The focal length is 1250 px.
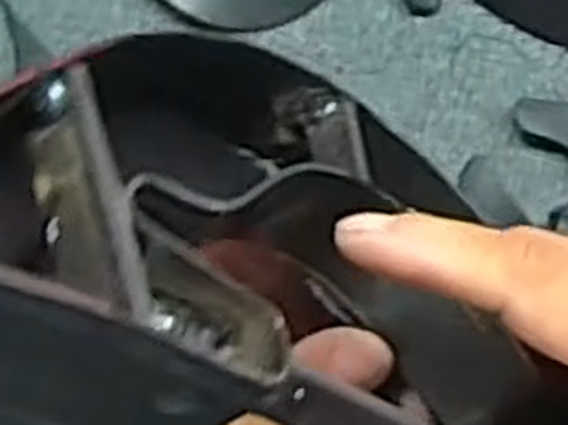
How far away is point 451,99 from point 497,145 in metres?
0.026

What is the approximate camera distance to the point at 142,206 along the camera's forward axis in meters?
0.228

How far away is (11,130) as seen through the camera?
240 millimetres

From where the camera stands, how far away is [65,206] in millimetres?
229

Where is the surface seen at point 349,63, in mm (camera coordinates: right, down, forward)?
(26, -60, 502)

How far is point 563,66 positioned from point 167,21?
161mm

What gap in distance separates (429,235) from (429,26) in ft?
0.782

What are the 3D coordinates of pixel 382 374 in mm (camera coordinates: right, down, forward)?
(26, 43, 329)

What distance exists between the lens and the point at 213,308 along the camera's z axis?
0.782ft

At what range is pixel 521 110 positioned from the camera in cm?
48.4

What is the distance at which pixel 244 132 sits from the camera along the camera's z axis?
0.340 meters

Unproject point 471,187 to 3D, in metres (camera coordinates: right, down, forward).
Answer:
(0.074, -0.010, 0.490)

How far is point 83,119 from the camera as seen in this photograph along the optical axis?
0.766 ft

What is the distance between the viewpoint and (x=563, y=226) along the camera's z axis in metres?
0.479

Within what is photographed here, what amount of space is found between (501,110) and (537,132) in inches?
0.82

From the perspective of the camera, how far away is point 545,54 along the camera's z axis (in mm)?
498
